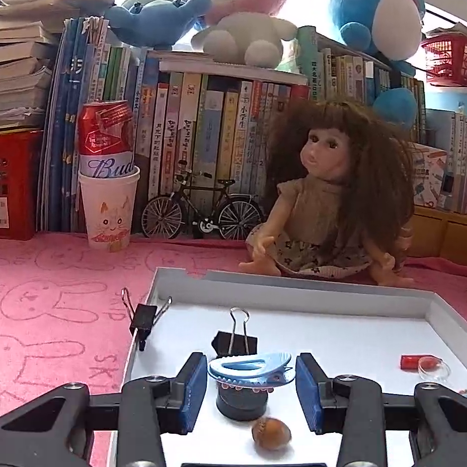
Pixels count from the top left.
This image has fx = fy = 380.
the brown nut located at (x=271, y=434) distance from viewpoint:
20.4cm
the brown nut located at (x=271, y=434) width (real):
2.2cm
the seated doll located at (x=332, y=196) distance from lens:
44.2cm
distance the white tray located at (x=357, y=301) to the brown nut located at (x=271, y=434):
21.0cm
